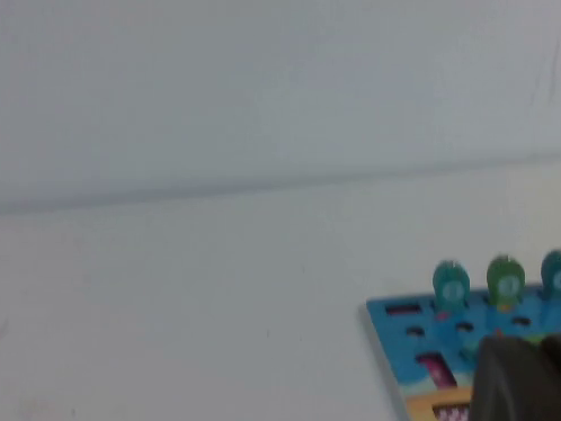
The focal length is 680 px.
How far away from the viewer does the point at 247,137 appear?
28.38 inches

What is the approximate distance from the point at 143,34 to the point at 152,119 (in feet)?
0.271

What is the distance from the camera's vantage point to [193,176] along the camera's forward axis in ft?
2.373

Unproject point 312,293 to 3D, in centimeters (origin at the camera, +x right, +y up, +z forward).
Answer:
(2.5, -6.5, 53.6)

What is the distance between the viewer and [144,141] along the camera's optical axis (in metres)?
0.697

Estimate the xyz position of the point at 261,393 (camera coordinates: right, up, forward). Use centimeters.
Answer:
(-1.1, -11.2, 41.5)

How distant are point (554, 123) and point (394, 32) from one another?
23.0 cm

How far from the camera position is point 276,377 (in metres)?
0.429

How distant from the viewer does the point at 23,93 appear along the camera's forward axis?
0.655m

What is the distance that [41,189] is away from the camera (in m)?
0.693

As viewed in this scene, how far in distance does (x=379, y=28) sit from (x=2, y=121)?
381mm

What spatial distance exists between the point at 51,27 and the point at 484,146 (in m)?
0.478

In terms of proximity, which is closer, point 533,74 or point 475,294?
point 475,294

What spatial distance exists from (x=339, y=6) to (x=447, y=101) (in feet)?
0.538

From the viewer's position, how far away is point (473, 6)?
0.723m

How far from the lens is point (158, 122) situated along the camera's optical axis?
0.693m

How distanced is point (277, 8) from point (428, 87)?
18.7 cm

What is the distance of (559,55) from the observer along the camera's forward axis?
0.767m

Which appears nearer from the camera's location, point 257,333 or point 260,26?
point 257,333

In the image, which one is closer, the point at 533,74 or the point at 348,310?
the point at 348,310

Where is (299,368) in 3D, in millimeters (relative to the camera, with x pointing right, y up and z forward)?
(12, -102, 437)
